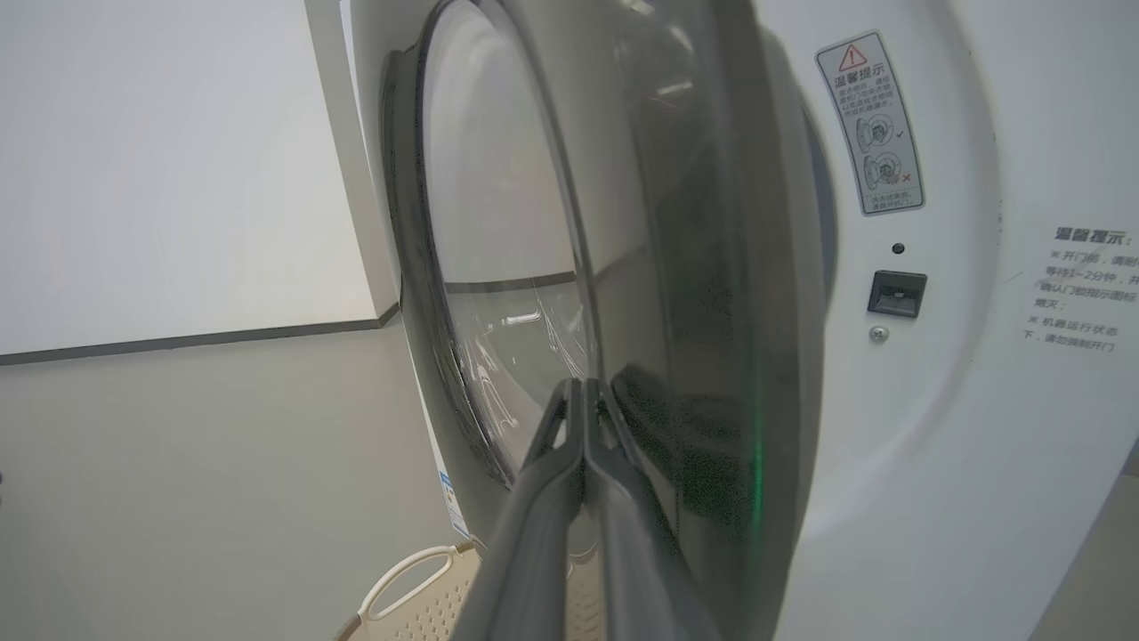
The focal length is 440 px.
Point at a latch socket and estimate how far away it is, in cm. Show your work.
Location: (898, 295)
Opposite edges: (893, 315), (900, 272)
Size in the image = sqrt((900 - 893)**2 + (315 - 272)**2) = 44 px
Physical size ~ 1.9 cm
Depth = focal length * physical size / size in the image = 440 * 1.9 / 44 = 19.0 cm
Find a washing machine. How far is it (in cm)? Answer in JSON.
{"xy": [961, 428], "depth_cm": 17.9}
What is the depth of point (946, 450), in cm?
18.6
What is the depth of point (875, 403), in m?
0.211
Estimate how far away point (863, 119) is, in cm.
17.9
